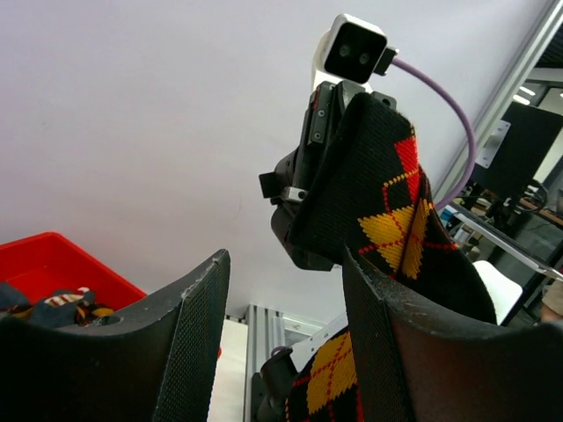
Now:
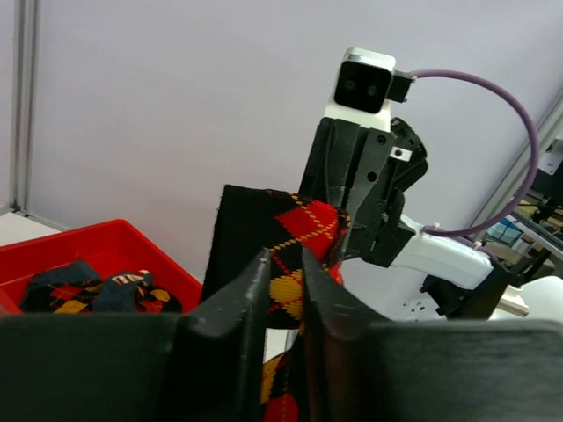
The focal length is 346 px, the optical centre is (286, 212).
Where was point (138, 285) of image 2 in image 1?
[78, 305]
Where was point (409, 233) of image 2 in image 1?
moved
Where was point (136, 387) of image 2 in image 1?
on the gripper
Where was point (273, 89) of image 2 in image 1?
[221, 85]
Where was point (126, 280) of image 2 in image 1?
[62, 302]
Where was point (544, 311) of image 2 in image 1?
hidden
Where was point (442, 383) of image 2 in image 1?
on the gripper
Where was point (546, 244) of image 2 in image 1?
[484, 232]
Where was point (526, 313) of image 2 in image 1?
hidden
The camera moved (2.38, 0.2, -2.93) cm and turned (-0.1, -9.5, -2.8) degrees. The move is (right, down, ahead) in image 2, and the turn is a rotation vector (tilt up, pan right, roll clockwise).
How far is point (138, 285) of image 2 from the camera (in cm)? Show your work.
Same point in image 1: (78, 305)
Lens distortion: small
Without the rotation = (78, 305) rotated by (0.1, 9.5, 2.8) degrees = (146, 289)
Disparity in x = 146 - 138 = 8 px, too small to triangulate
Depth by eye ~ 69.0 cm
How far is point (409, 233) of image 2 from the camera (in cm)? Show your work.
Same point in image 1: it moved, so can't triangulate
Depth by eye ~ 40.5 cm
